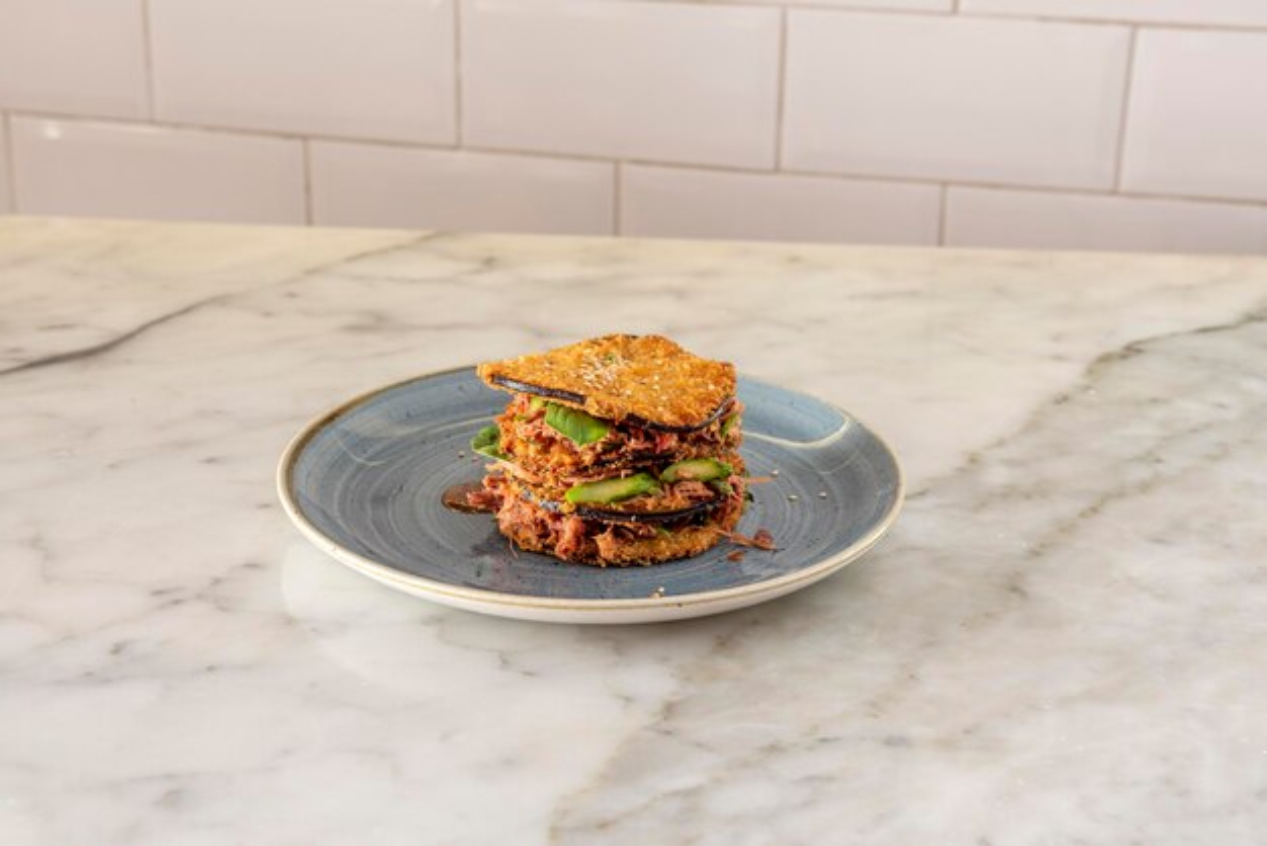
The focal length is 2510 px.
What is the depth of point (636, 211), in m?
1.787
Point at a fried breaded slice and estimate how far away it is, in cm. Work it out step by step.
Pixel: (624, 381)
Opposite edges: (480, 367), (733, 391)
Span in pixels = sqrt((733 - 480)^2 + (391 - 367)^2) = 254 px
Physical span: about 10.1 cm
Depth = focal length * physical span / span in pixels = 2510 * 10.1 / 254 = 99.8 cm
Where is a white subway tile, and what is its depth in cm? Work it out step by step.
Pixel: (954, 100)
Opposite edges: (788, 88), (1120, 108)
Span in pixels = sqrt((1120 - 788)^2 + (108 - 88)^2) = 333 px
Physical span: about 22.3 cm
Depth = focal length * physical span / span in pixels = 2510 * 22.3 / 333 = 168.1 cm
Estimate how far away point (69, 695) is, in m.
0.901
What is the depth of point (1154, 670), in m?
0.931
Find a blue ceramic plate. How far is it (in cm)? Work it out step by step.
Pixel: (478, 569)
Opposite edges: (284, 496), (891, 515)
Span in pixels = sqrt((891 - 284)^2 + (515 - 496)^2) = 607 px
Physical span: about 24.7 cm
Depth = focal length * physical span / span in pixels = 2510 * 24.7 / 607 = 102.1 cm
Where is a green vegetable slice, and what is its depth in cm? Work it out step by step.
Pixel: (612, 490)
Opposite edges: (563, 496), (658, 484)
Span in pixels = sqrt((658 - 563)^2 + (496 - 484)^2) = 96 px
Physical span: about 3.7 cm
Depth = focal length * physical span / span in pixels = 2510 * 3.7 / 96 = 96.7 cm
